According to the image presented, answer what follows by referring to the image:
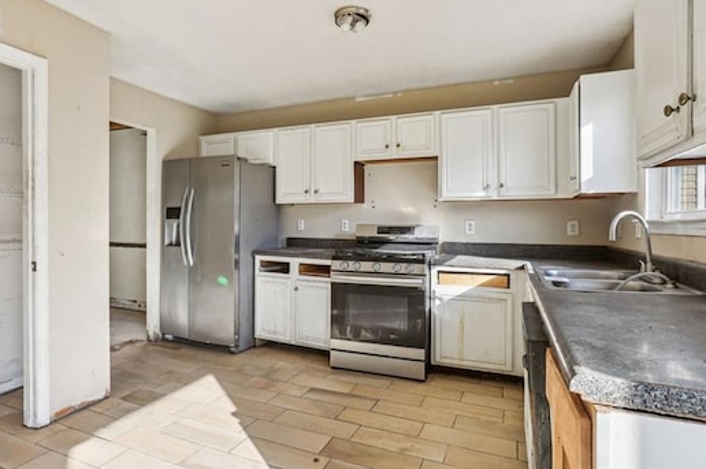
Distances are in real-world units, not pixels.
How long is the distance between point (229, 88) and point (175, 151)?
90 cm

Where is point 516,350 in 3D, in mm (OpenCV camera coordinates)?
(1169, 839, 2836)

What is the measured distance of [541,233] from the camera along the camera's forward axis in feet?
10.9

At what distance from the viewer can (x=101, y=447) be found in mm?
1996

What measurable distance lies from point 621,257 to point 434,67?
1953 mm

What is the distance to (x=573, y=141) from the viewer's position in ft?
8.86

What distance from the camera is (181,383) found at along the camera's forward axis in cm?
283

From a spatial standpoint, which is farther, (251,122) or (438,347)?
(251,122)

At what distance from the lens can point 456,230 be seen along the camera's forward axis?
3559 mm

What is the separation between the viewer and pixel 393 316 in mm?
3041

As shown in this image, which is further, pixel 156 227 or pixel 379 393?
pixel 156 227

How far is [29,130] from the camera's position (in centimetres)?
220

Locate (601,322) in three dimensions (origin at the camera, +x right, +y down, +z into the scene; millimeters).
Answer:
(658, 234, 1058)

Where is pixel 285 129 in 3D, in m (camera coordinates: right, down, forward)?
(-0.67, -1.03, 3.91)

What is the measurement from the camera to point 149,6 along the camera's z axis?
7.59 ft

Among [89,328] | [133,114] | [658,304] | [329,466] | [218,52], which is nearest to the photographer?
[658,304]

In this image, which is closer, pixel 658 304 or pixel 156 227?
pixel 658 304

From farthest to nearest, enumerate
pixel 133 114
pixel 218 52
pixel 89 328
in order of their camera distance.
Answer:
1. pixel 133 114
2. pixel 218 52
3. pixel 89 328

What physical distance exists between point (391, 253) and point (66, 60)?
250cm

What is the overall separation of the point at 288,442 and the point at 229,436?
0.33 meters

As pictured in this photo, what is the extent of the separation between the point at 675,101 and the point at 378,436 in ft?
6.44

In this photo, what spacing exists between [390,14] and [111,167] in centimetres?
454

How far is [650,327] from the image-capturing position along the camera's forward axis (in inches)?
40.1
